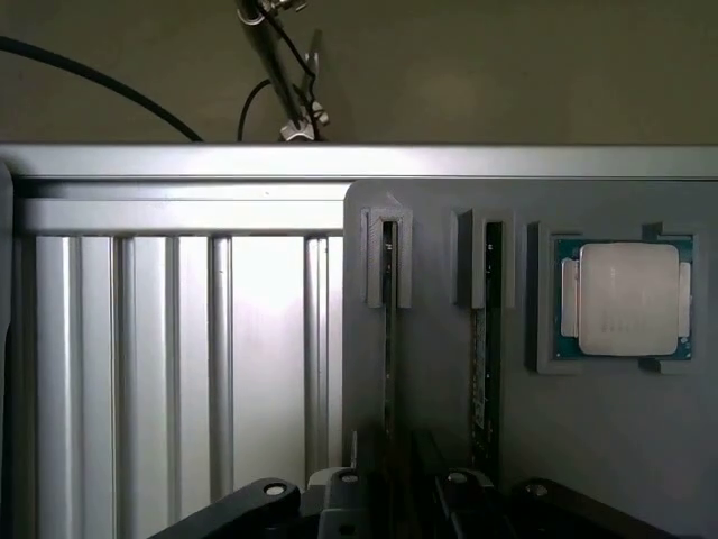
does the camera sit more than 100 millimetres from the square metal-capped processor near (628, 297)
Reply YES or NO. YES
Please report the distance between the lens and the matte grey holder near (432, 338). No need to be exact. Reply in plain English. Estimated at 173 millimetres.
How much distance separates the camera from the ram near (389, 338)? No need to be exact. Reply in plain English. That's 162 millimetres.
